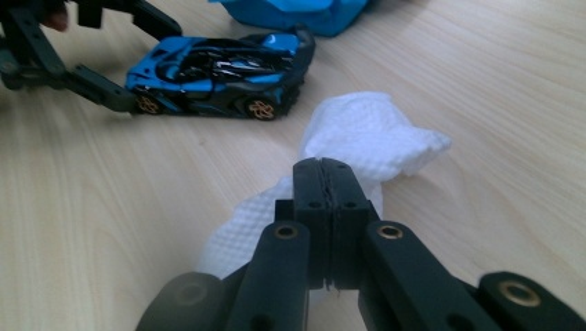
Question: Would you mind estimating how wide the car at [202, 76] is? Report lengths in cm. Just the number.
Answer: 5.6

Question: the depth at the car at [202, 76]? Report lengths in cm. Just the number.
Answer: 20.1

